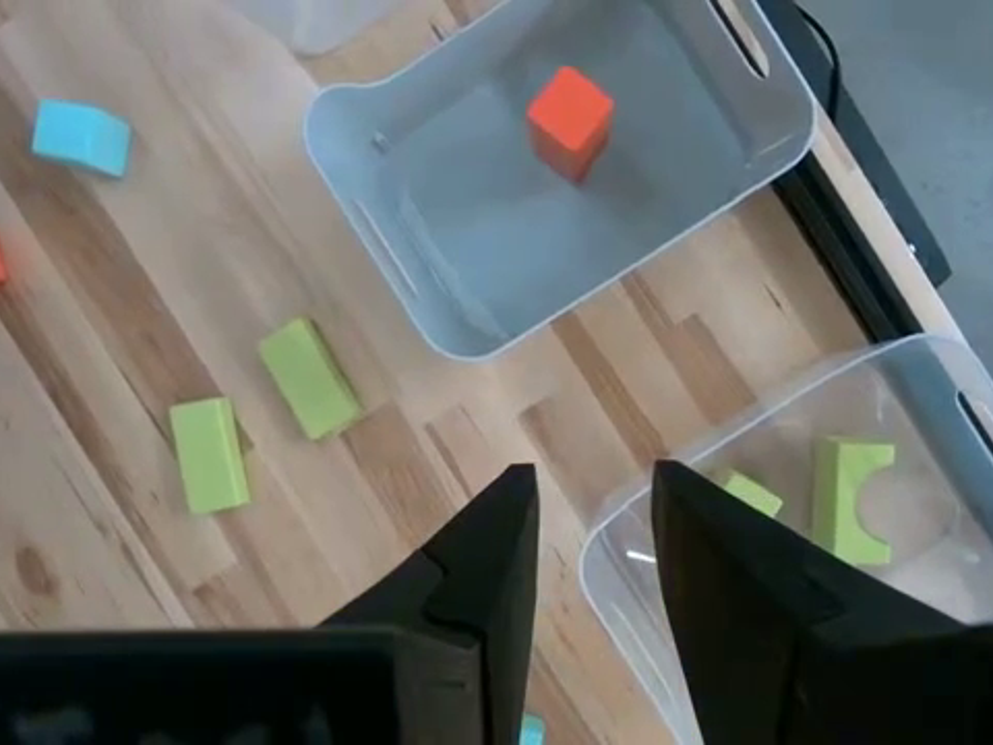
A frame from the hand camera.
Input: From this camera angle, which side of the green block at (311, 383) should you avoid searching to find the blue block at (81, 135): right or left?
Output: right
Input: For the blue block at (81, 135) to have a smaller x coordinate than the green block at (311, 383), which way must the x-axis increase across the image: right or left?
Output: right
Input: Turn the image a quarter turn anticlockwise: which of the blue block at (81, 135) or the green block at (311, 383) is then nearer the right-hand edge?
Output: the green block
